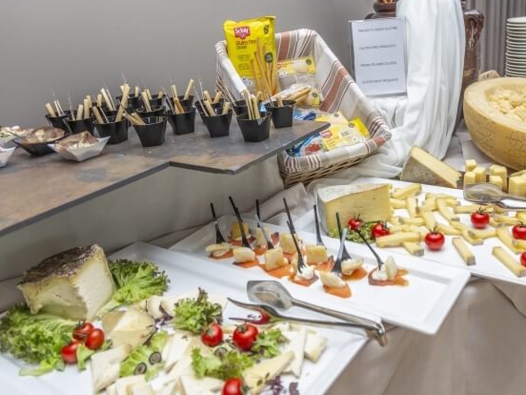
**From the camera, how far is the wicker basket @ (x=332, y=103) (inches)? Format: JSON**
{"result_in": 61}

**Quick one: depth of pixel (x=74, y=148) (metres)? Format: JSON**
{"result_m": 1.05}

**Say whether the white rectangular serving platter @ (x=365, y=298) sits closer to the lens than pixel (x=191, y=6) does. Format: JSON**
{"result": true}

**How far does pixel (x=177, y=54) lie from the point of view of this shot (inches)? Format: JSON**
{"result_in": 60}

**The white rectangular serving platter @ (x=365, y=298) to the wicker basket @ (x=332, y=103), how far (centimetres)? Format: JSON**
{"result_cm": 65}

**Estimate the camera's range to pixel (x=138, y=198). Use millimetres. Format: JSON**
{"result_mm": 1200}

